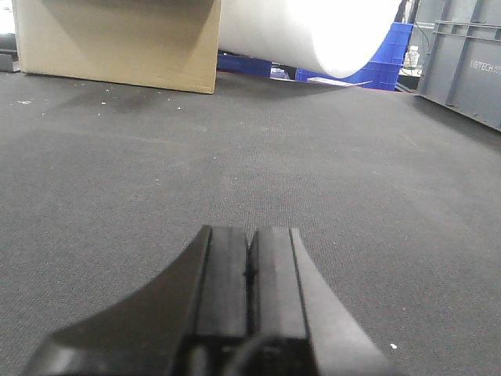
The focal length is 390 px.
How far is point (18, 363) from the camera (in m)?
0.23
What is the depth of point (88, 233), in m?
0.36
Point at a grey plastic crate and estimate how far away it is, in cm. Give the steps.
Pixel: (462, 70)
Edge pixels: (459, 111), (466, 23)
Apparent size = sqrt((466 - 459)^2 + (111 - 23)^2) = 88 px
Real size: about 22.6 cm
Depth = focal length * real size / apparent size = 390 * 22.6 / 88 = 100.2 cm
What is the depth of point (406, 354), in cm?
26.9
